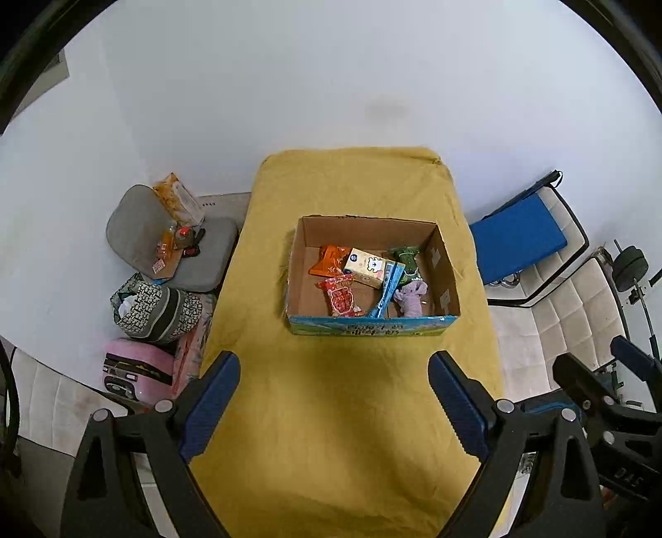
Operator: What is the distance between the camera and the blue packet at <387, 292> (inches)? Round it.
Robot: 21 in
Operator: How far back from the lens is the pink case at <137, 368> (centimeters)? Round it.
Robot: 68 cm
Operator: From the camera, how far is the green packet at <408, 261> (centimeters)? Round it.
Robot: 58 cm
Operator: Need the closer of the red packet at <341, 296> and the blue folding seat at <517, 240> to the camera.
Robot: The red packet
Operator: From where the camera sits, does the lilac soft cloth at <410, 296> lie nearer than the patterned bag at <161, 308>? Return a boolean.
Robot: True
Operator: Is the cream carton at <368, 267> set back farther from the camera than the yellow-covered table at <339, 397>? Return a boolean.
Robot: True
